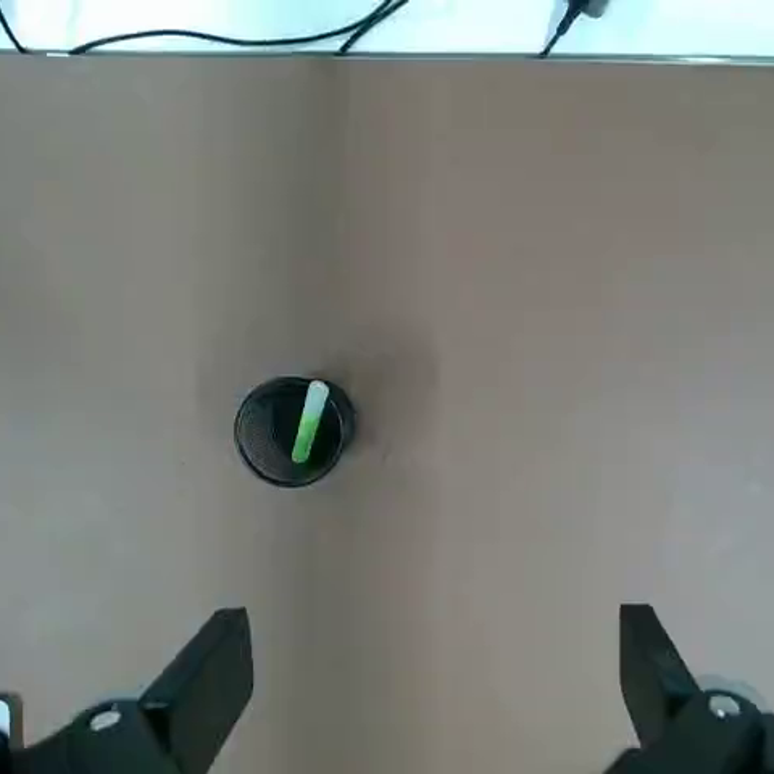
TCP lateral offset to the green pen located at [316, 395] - left: 0.119 meters
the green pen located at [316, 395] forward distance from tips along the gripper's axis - 0.346 meters
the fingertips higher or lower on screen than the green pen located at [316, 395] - lower
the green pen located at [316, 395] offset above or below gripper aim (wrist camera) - up: 0.010 meters
